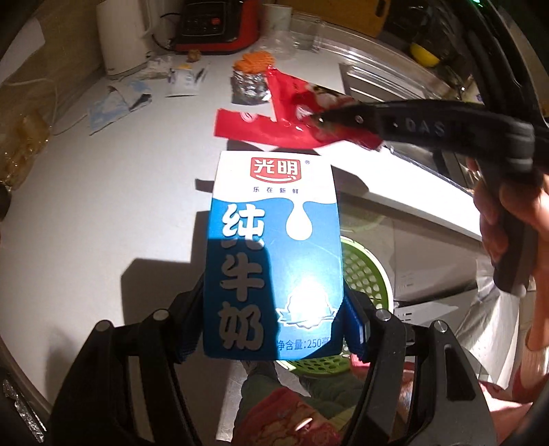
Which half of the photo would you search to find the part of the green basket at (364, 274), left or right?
right
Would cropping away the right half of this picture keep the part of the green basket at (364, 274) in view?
no
